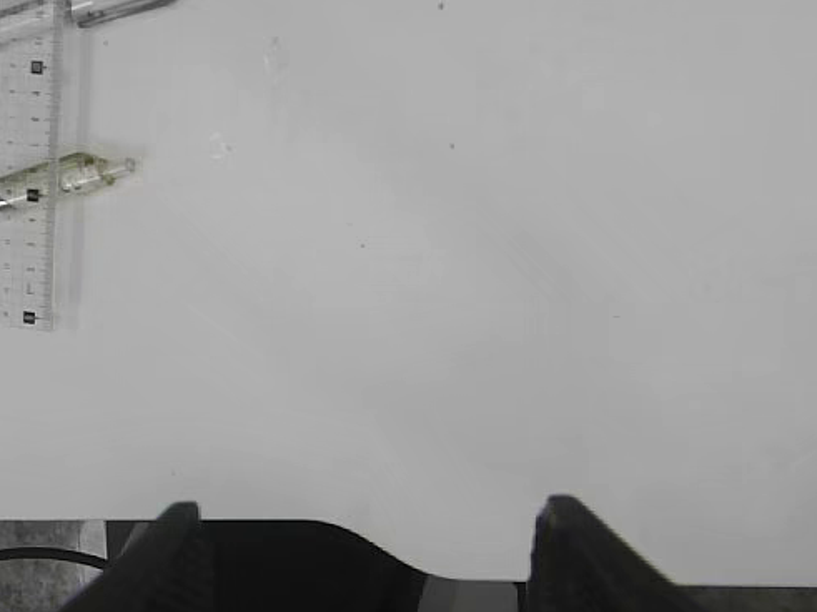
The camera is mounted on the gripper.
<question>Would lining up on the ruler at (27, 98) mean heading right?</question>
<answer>nope</answer>
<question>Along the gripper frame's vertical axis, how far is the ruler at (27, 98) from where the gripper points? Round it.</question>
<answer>It's 3 centimeters up in the gripper's frame.</answer>
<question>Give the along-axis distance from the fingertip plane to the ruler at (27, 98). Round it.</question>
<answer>The ruler at (27, 98): 25 centimeters.</answer>
